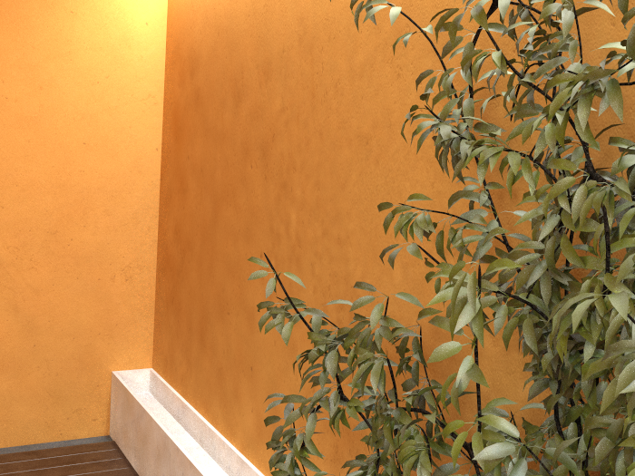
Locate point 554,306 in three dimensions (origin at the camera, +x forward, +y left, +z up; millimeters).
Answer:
(1556, -456, -132)

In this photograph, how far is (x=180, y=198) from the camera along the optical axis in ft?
14.7

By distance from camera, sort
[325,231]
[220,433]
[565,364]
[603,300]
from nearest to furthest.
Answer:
[603,300] < [565,364] < [325,231] < [220,433]

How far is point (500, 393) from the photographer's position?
2.20 metres

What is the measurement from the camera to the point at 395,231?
79.5 inches

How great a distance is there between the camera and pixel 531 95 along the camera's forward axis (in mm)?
1695

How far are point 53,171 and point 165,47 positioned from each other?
978 millimetres

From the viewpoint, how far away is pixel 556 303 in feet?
5.49

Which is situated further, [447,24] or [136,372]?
[136,372]

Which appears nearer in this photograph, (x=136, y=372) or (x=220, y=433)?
(x=220, y=433)

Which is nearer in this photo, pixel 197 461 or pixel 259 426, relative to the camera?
pixel 259 426

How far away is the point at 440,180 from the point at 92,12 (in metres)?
2.86

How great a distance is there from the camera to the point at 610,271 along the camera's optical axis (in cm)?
154

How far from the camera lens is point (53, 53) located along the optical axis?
14.5ft

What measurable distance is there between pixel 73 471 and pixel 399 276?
2.60 meters

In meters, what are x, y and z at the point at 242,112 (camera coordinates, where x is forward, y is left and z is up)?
(3.73, 0.35, 0.58)

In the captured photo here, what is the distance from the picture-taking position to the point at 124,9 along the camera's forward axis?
4.58m

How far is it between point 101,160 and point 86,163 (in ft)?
0.28

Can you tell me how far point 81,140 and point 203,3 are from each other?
1085mm

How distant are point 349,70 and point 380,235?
2.05 ft

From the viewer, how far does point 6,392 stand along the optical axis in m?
4.57

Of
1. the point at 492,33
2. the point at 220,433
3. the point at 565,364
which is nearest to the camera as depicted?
the point at 565,364

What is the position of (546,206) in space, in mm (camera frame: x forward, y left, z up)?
(1575, -446, 62)
